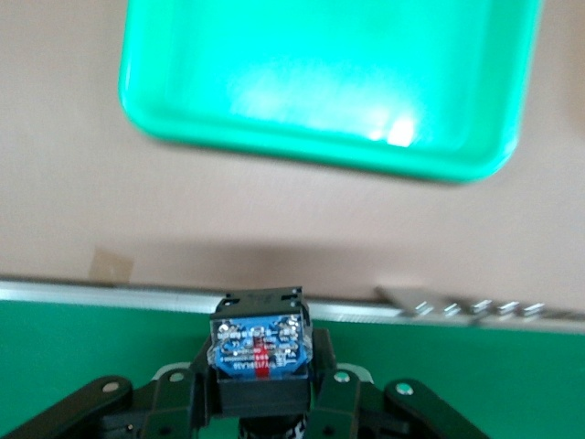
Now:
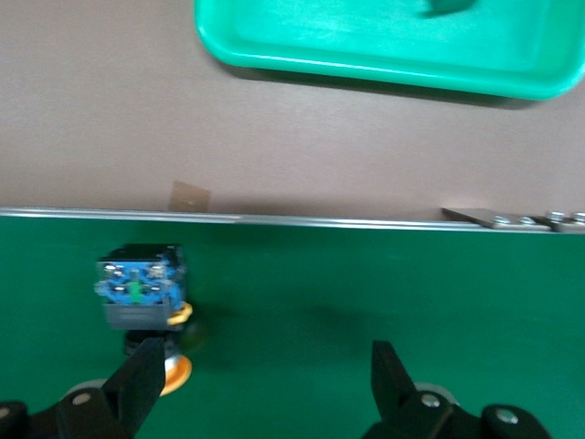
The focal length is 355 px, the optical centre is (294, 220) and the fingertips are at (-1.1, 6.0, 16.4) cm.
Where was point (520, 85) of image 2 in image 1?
[448, 165]
